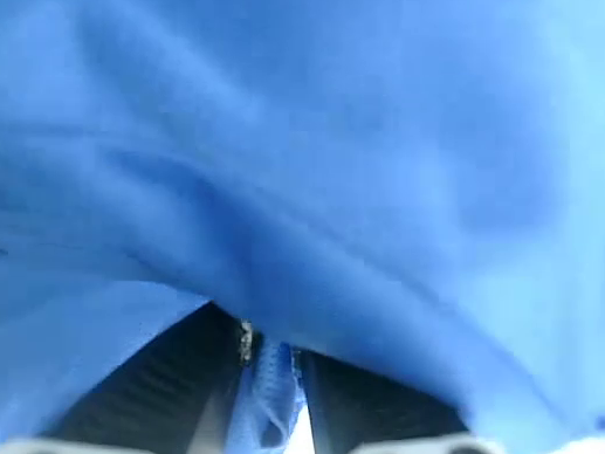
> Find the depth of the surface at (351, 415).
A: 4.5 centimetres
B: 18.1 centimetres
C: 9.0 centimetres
C: 9.0 centimetres
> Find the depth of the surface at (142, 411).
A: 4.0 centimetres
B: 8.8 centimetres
B: 8.8 centimetres
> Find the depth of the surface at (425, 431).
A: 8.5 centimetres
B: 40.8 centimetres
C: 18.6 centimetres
A: 8.5 centimetres
